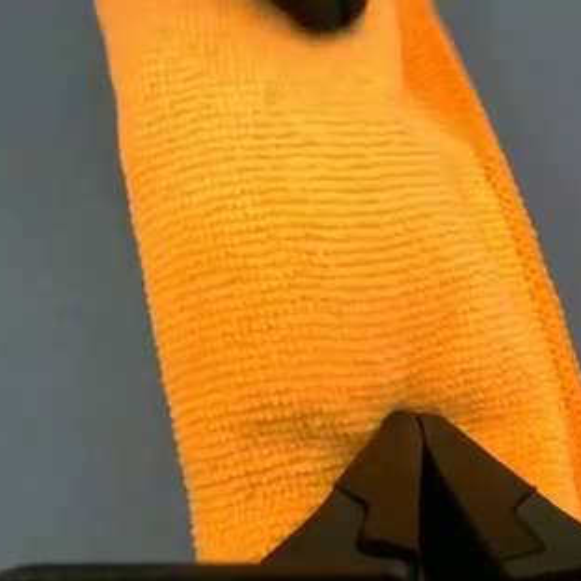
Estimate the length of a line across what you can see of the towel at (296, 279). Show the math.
Real size ≈ 7.1 cm
Edge pixels: (150, 307), (532, 234)
Size in the image = √((532 − 150)² + (307 − 234)²) = 389 px
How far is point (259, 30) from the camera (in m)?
0.106
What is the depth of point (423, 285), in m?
0.102
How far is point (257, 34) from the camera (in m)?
0.106
